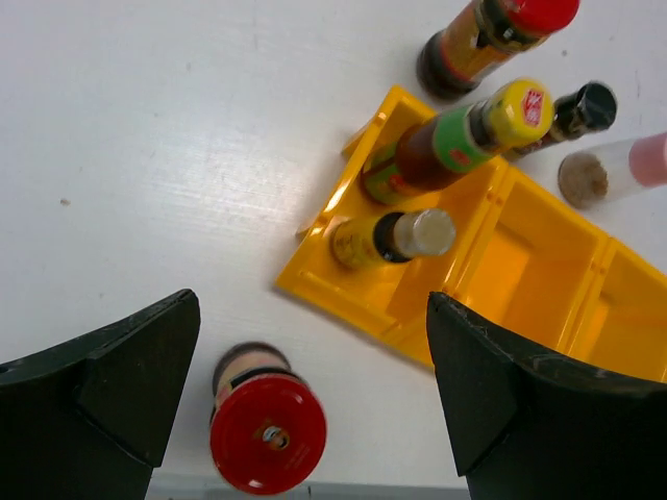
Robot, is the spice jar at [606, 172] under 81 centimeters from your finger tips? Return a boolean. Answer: true
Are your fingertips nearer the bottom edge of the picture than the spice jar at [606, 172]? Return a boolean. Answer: true
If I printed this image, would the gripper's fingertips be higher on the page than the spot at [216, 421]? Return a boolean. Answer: true
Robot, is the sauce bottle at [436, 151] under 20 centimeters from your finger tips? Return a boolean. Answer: true
